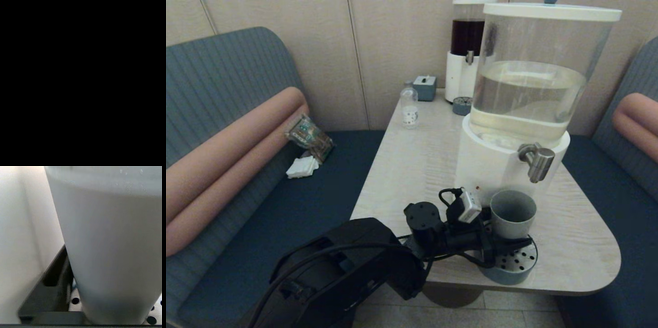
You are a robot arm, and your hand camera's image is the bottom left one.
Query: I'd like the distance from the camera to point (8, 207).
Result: 8.7 centimetres
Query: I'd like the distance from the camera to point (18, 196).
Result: 9.0 centimetres
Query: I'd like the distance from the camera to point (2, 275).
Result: 9.3 centimetres
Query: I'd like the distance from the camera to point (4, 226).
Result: 8.8 centimetres
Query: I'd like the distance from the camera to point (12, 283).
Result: 9.9 centimetres
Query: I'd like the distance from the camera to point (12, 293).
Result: 10.0 centimetres
